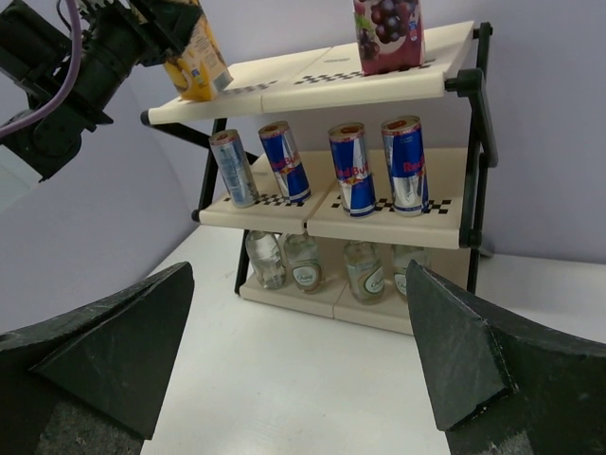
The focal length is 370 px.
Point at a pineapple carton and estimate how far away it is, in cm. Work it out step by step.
Location: (196, 59)
Edge pixels: (163, 63), (215, 41)
Apparent size = √((215 - 163)² + (63 - 41)²) = 56 px
True size ≈ 8.1 cm
Depth = focal length · true size / apparent size = 370 · 8.1 / 56 = 53.5 cm
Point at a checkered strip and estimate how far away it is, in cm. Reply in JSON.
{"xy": [374, 204], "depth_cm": 56.0}
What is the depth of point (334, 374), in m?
0.62
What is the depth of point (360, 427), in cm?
53.9
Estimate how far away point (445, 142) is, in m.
0.67
